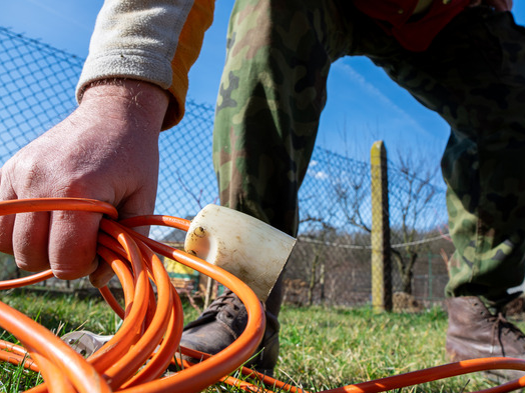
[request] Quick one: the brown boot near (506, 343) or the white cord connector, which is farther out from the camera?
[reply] the brown boot
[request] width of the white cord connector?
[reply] 3.7 cm
